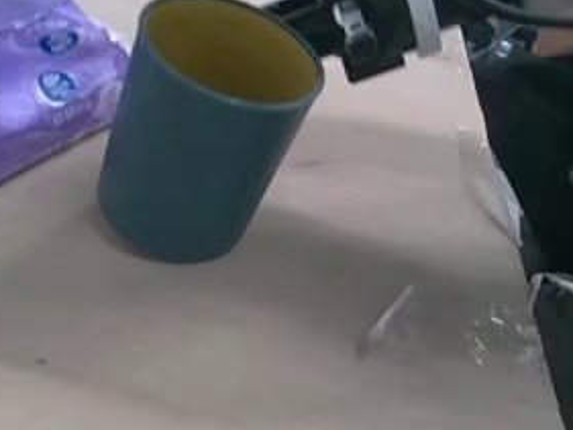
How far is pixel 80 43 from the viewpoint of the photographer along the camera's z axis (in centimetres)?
42.2

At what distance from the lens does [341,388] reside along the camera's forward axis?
304mm

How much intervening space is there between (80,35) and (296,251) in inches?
6.58

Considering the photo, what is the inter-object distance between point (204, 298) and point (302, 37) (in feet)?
0.414

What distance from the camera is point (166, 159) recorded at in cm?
31.8

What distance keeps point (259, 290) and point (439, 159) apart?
0.180 metres

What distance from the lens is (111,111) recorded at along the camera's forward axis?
0.439 metres

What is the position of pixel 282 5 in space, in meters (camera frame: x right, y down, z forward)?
(-0.003, -0.095, 0.373)

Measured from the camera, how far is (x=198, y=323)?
0.320m

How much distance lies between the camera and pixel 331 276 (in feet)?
1.193

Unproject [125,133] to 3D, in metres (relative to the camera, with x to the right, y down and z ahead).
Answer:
(-0.066, -0.033, 0.324)

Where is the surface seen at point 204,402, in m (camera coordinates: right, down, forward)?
(-0.029, 0.067, 0.284)

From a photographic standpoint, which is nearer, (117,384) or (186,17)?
(117,384)

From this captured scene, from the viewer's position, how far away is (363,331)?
0.335 metres

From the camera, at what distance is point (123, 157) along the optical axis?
0.328 m

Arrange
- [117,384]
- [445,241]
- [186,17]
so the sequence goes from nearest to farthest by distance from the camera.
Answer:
[117,384] < [186,17] < [445,241]

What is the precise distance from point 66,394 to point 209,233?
4.01 inches

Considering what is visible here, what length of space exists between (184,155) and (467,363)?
0.140 meters

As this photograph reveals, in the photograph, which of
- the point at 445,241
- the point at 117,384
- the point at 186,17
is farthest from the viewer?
the point at 445,241

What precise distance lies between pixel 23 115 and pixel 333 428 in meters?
0.209

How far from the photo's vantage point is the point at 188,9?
329mm

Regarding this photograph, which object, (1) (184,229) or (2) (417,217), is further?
(2) (417,217)
